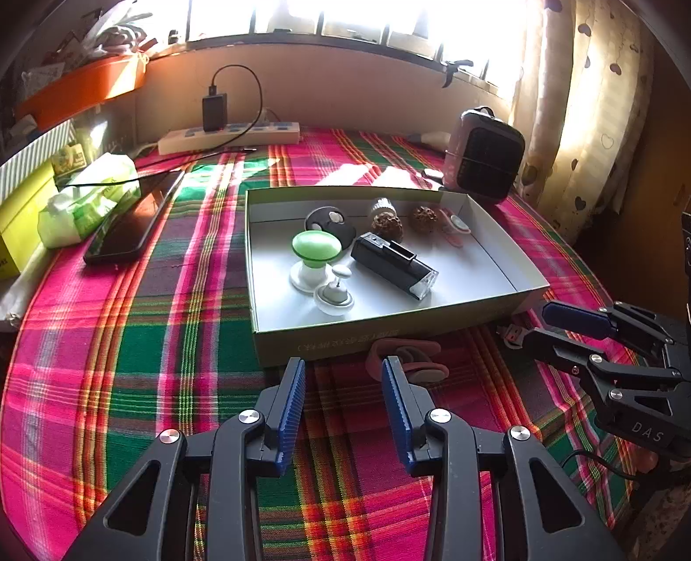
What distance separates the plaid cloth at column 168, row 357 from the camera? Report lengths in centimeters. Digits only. 13.6
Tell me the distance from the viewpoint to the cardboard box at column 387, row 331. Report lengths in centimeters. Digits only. 15.0
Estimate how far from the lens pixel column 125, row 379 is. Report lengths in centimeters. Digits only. 11.8
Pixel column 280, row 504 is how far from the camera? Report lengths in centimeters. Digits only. 9.4
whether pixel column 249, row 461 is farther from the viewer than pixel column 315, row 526 No.
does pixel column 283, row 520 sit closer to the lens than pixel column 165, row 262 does Yes.
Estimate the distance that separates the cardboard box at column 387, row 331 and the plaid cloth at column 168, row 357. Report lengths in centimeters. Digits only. 13.5
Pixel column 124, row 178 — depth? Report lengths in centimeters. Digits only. 23.2
